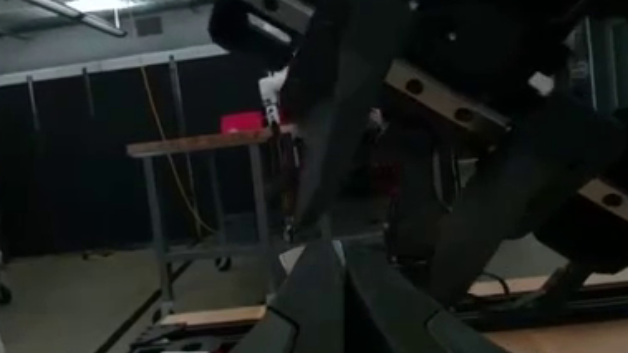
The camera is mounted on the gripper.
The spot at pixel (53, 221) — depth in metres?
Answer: 4.72 metres
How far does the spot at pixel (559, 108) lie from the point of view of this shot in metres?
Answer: 0.17 metres
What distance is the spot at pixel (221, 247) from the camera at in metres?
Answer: 3.25 metres
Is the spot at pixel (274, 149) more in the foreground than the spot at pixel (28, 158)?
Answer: yes
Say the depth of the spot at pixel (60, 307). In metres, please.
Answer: 3.42 metres
